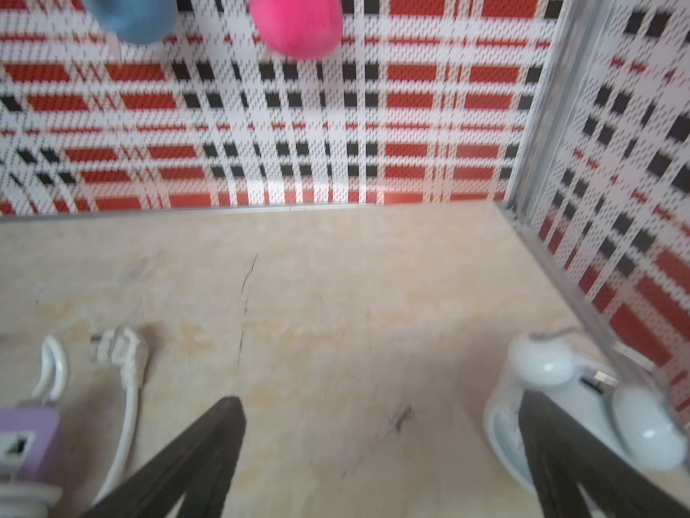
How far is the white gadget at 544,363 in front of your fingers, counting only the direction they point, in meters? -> 0.063 meters forward.
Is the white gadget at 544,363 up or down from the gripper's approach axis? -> Down.
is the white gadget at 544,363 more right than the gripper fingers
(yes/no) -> Yes
